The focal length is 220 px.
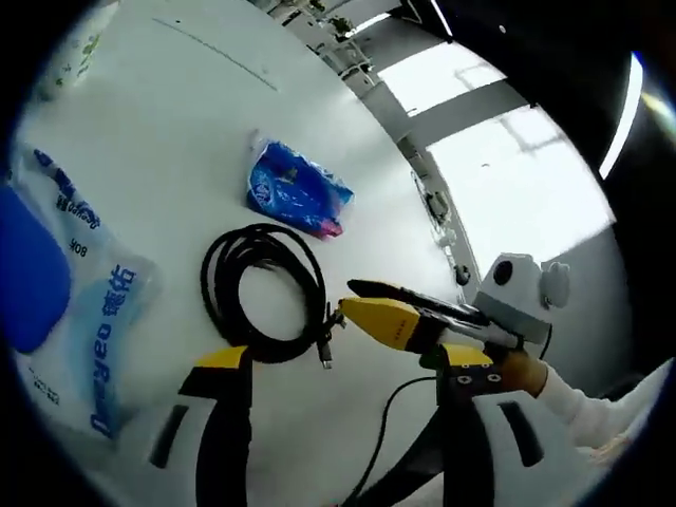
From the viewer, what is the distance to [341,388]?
188 millimetres

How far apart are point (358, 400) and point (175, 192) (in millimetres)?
254

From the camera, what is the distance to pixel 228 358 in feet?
0.283

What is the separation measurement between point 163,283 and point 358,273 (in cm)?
23.1

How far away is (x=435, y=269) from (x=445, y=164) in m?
2.067

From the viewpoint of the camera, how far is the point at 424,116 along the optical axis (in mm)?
2505

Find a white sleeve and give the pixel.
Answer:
[592, 412]

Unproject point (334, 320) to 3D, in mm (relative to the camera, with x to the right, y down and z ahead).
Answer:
(-9, 62, 191)

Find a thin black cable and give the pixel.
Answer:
(381,438)

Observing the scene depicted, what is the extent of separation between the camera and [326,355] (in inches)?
6.40

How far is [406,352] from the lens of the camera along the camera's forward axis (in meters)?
0.330

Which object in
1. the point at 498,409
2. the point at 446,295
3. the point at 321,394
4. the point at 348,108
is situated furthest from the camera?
the point at 446,295

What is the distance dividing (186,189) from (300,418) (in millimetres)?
196

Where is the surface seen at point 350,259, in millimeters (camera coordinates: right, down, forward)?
(7, 11, 288)

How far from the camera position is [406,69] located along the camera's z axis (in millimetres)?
2917

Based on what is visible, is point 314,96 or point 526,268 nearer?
point 526,268

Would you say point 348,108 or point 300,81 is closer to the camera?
point 300,81

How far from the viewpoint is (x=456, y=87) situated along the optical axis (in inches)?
91.51

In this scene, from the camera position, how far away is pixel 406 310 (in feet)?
0.450
